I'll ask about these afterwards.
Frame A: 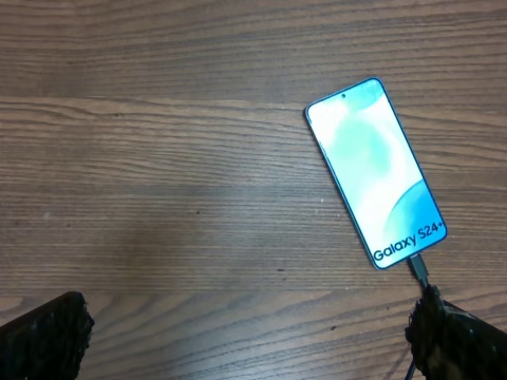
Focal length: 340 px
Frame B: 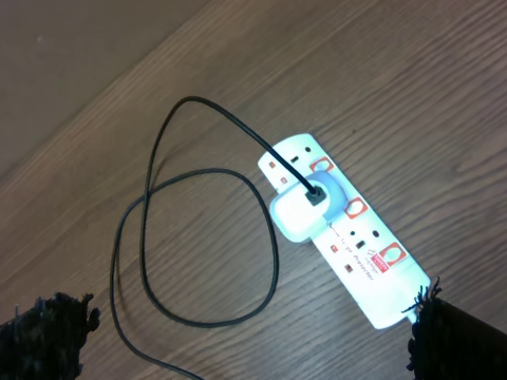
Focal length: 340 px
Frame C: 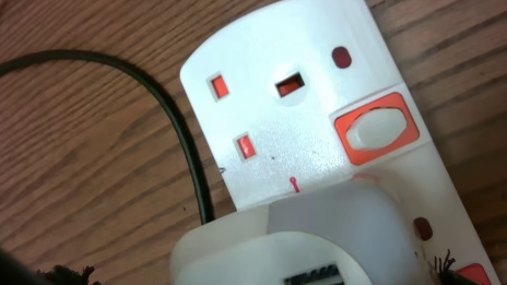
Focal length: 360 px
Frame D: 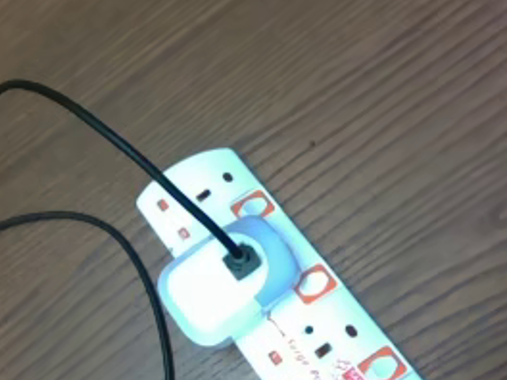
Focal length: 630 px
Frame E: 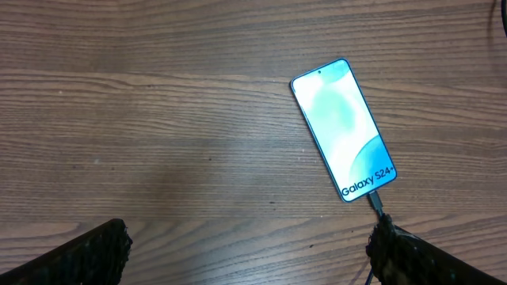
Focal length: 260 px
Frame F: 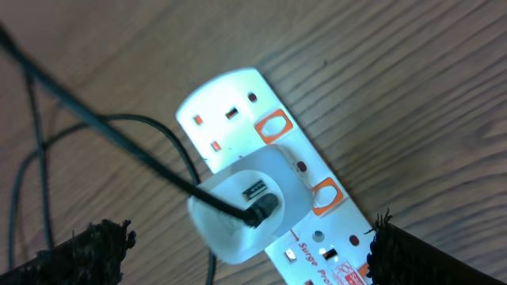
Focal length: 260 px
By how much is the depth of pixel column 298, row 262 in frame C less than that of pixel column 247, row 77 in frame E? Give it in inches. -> 8.6 inches.
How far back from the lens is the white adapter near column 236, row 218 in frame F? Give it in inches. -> Around 3.9 inches.
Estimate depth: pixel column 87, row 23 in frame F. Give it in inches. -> Around 8.9 inches.
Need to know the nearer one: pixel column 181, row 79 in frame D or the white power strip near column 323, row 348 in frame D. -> The white power strip near column 323, row 348 in frame D.
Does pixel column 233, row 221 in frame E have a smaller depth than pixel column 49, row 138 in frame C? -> No.
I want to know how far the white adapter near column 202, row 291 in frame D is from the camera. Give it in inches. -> Around 12.3 inches.
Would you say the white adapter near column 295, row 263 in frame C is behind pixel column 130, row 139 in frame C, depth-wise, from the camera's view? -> No.
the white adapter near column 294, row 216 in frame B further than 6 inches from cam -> Yes.
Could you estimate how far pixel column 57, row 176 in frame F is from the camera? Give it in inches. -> Around 9.6 inches.
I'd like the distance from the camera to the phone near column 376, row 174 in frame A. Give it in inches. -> Around 11.7 inches.
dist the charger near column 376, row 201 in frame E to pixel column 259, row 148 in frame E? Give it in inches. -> Around 6.1 inches.
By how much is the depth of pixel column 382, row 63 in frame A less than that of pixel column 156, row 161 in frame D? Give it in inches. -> 3.6 inches.
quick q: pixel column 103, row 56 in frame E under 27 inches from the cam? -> Yes.
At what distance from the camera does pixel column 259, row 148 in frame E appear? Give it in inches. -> Around 11.6 inches.
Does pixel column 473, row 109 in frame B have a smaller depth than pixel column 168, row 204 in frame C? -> No.
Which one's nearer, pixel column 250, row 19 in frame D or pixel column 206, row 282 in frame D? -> Pixel column 206, row 282 in frame D.
